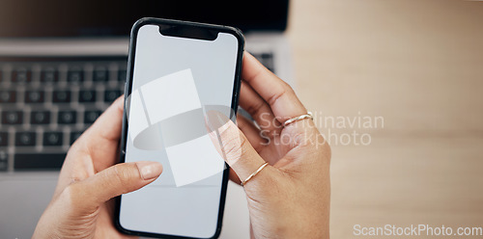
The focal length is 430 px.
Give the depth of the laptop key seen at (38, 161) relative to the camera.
0.313 m
